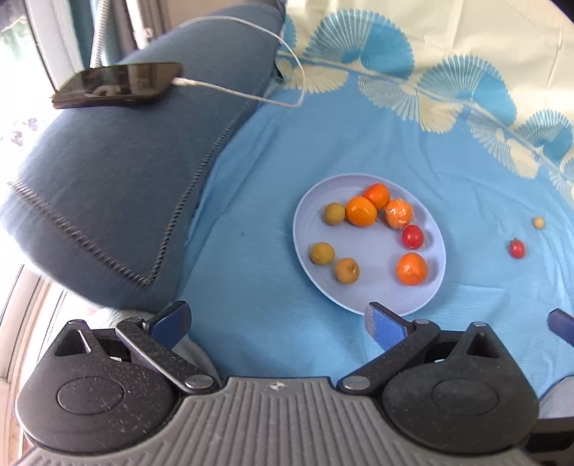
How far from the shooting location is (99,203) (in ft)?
0.598

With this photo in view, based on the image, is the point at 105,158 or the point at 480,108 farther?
the point at 480,108

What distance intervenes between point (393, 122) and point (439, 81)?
8.85 inches

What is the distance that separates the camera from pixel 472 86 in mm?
440

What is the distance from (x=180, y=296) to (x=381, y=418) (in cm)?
26.7

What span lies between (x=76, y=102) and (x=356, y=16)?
567 mm

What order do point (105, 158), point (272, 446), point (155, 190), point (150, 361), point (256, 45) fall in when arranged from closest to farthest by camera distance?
point (272, 446)
point (150, 361)
point (105, 158)
point (155, 190)
point (256, 45)

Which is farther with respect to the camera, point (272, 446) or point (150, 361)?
point (150, 361)

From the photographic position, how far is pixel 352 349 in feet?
0.823

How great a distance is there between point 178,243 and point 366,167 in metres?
0.289

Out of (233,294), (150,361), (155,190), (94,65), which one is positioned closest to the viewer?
(150,361)

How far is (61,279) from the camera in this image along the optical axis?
15.6 cm

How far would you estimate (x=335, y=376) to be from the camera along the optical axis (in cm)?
24.0

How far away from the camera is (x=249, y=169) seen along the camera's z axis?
1.229 feet

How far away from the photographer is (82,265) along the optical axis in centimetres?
16.8

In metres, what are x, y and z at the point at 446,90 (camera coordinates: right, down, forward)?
(0.402, -0.360, 0.474)

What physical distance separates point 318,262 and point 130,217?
19.8 cm

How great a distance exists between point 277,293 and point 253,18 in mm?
529

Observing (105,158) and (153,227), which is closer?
(105,158)

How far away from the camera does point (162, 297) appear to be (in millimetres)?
253

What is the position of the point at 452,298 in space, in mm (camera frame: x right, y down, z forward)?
(218, 75, 281)

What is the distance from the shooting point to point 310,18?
0.439m

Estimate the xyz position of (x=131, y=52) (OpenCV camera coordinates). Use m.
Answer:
(-0.456, -0.575, 0.573)
